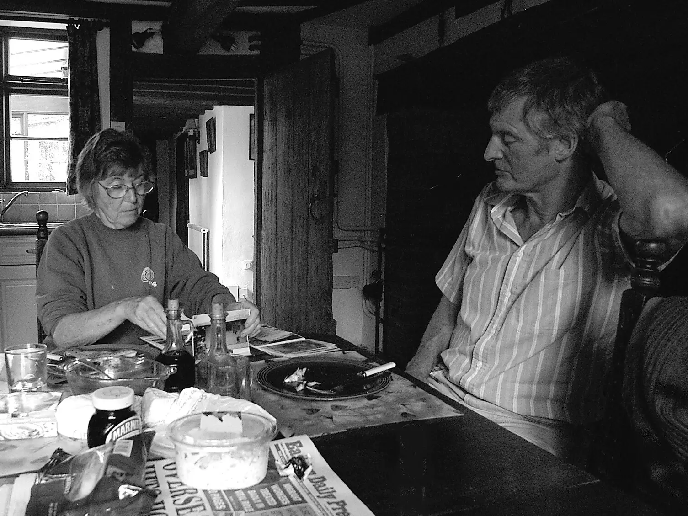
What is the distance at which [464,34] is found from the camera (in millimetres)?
3522

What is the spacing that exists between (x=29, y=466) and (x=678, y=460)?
3.41 feet

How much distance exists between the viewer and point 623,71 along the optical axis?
232 cm

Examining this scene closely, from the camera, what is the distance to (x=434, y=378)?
5.67 ft

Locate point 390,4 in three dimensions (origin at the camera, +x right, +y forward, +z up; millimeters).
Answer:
(307, 3960, 1675)

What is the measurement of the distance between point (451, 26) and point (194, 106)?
4668mm

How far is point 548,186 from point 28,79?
14.3 feet

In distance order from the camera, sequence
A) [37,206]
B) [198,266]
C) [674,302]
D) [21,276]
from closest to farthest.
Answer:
[674,302] → [198,266] → [21,276] → [37,206]

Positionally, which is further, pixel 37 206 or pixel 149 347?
pixel 37 206

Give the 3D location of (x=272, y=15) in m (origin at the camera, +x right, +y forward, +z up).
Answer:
(-0.50, 4.18, 1.69)

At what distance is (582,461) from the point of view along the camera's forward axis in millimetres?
1458

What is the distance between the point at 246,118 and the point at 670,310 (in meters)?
6.54

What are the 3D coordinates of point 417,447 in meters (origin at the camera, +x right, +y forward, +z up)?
(0.11, 0.94, -0.30)

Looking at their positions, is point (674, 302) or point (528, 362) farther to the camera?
point (528, 362)

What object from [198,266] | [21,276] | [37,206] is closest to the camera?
[198,266]

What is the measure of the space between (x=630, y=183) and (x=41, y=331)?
198 centimetres

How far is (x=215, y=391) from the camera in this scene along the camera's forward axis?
1.11 m

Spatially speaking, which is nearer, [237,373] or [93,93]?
[237,373]

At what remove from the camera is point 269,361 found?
1438 mm

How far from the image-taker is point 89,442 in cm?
84

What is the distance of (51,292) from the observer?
1.66 meters

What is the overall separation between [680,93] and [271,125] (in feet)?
8.56

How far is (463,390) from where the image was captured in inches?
63.9
